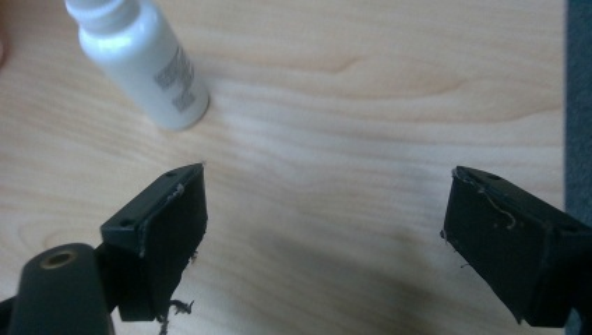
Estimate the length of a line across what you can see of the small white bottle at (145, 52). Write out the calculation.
Actual size ~ 2.8 cm
Endpoints: (107, 75), (174, 35)
Size in the image = sqrt((174 - 107)**2 + (75 - 35)**2) = 78 px
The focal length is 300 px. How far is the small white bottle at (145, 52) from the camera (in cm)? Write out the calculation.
Depth = focal length * actual size / size in the image = 300 * 2.8 / 78 = 10.8 cm
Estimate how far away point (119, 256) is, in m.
0.063
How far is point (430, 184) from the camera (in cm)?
12.5
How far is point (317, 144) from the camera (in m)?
0.137
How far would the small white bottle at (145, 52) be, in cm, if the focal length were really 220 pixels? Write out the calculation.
Depth = focal length * actual size / size in the image = 220 * 2.8 / 78 = 7.9 cm
